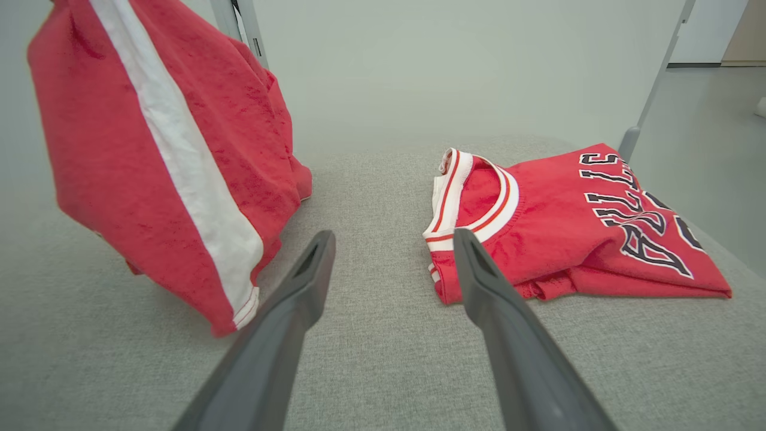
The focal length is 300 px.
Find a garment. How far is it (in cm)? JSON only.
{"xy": [578, 235], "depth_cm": 21.5}
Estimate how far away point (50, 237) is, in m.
0.300
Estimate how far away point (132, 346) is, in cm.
20.0
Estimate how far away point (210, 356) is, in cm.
19.3
